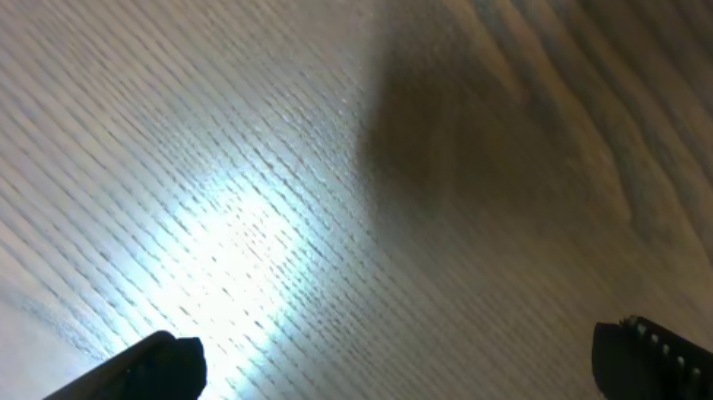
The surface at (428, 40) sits 16.1 centimetres from the camera.
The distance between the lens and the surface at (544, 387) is 18.4 centimetres.
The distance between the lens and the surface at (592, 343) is 17.7 centimetres.
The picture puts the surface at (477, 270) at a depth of 17.7 centimetres.
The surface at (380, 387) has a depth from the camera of 19.0 centimetres.
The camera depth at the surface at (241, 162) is 17.6 centimetres.
